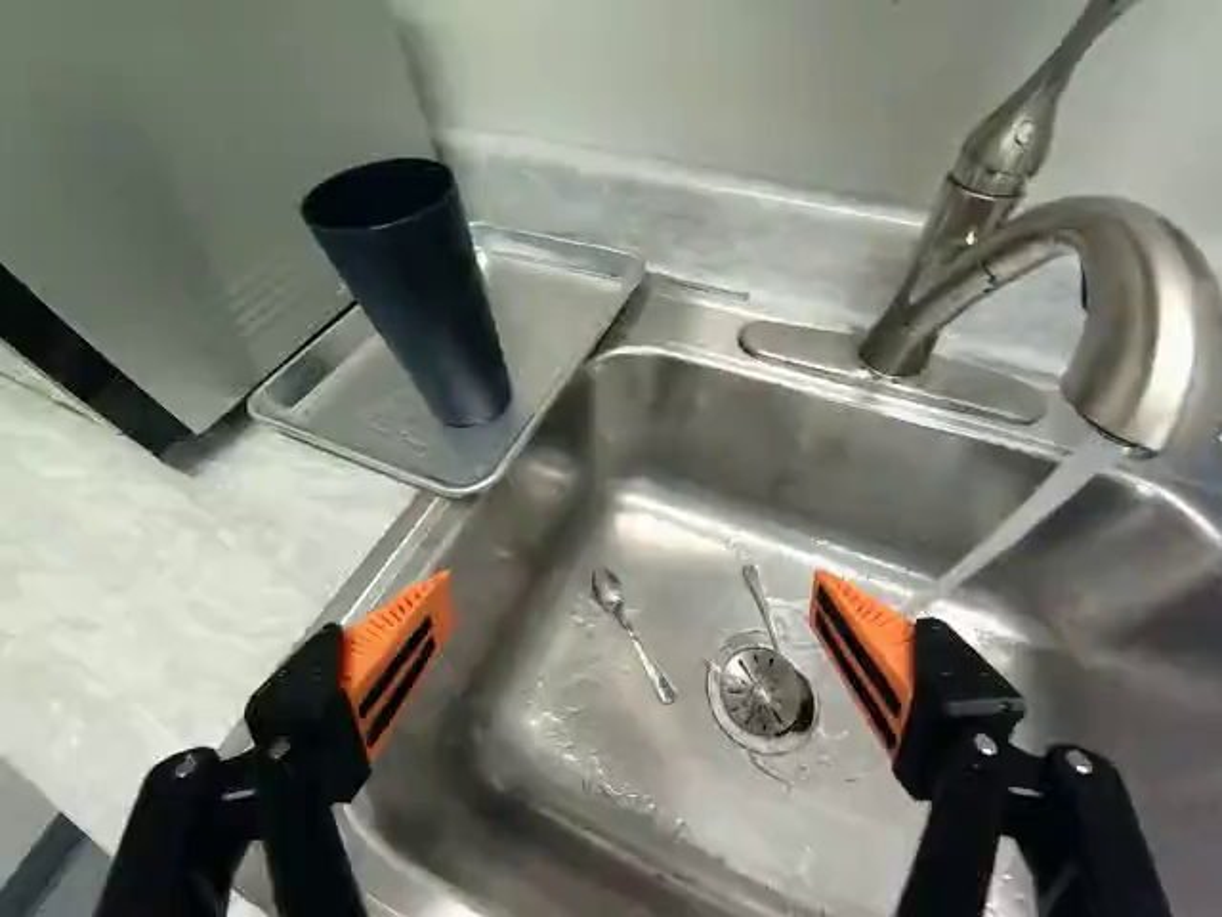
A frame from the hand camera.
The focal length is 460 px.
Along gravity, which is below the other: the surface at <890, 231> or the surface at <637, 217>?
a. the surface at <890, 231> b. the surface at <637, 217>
b. the surface at <637, 217>
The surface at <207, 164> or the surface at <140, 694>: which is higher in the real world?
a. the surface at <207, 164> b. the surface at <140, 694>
a. the surface at <207, 164>
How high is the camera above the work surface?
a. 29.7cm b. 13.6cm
a. 29.7cm
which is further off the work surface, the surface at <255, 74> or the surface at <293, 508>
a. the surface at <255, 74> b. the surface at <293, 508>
a. the surface at <255, 74>
